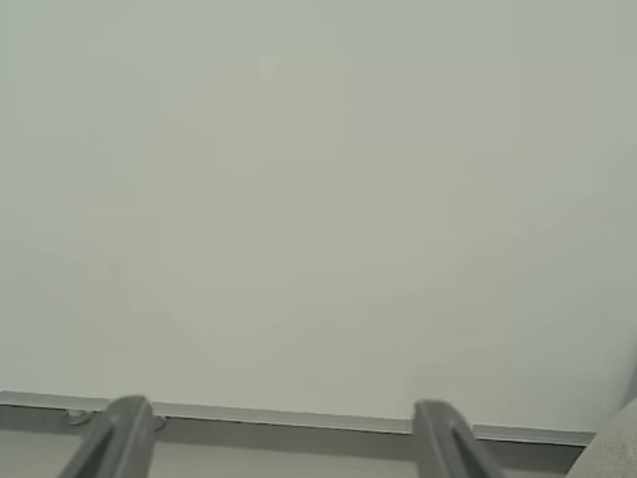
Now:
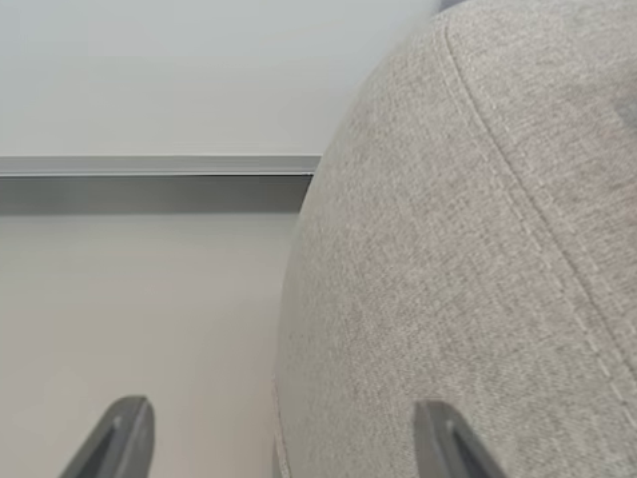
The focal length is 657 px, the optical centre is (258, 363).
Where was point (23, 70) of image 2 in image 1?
[321, 355]
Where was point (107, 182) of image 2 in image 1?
[354, 431]
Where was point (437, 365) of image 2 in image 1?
out of view
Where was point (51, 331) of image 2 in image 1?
out of view
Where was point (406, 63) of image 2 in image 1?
out of view
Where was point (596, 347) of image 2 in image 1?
out of view
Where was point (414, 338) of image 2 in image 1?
out of view
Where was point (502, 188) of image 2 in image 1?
out of view
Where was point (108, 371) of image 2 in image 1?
out of view
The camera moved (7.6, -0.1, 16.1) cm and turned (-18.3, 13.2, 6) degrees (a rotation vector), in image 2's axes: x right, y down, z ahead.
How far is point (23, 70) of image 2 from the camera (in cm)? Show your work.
In image 1: (321, 355)
Lens distortion: small
Corrected for the turn = (321, 355) rotated by (18.3, -13.2, -6) degrees = (154, 137)
Shift in x = 154 - 23 = 131 px
Pixels from centre = 154 - 258 = -104 px
Depth = (focal length * move right - pixels from centre * move ahead) / shift = (657 * 7.6 - (-104) * 16.1) / 131 = (4993.2 - (-1674.4)) / 131 = 6667.6 / 131 = 50.9 cm
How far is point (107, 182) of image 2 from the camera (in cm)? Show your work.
In image 1: (354, 431)
Lens distortion: small
Corrected for the turn = (354, 431) rotated by (18.3, -13.2, -6) degrees = (197, 216)
Shift in x = 197 - 107 = 90 px
Pixels from centre = 197 - 258 = -61 px
Depth = (focal length * move right - pixels from centre * move ahead) / shift = (657 * 7.6 - (-61) * 16.1) / 90 = (4993.2 - (-982.1)) / 90 = 5975.3 / 90 = 66.4 cm
